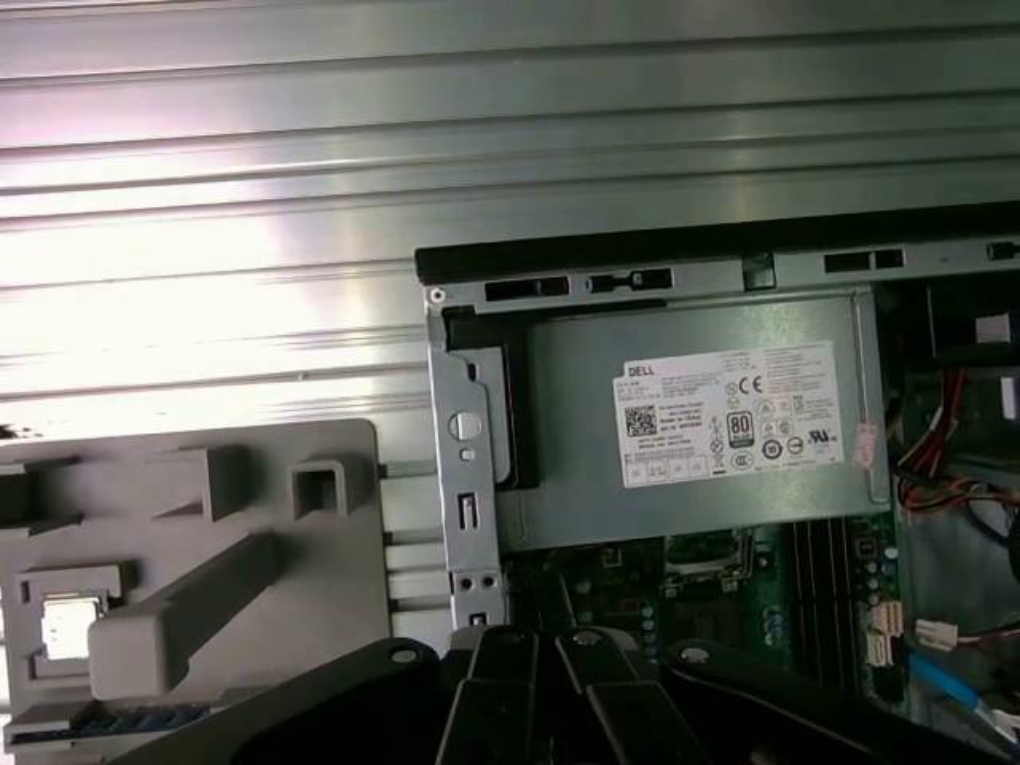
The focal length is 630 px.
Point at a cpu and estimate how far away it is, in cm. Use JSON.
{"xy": [64, 627], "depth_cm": 34.6}
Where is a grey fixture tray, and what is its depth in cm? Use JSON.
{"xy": [193, 544], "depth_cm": 35.9}
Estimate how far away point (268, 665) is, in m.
0.361
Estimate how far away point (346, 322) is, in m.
0.367
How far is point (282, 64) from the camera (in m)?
0.365
